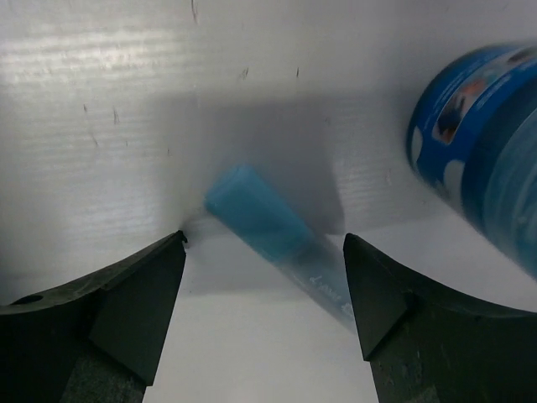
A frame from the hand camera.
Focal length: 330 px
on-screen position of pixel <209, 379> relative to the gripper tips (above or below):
Below
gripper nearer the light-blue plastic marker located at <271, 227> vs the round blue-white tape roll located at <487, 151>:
The light-blue plastic marker
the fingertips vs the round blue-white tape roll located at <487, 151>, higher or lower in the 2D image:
Lower
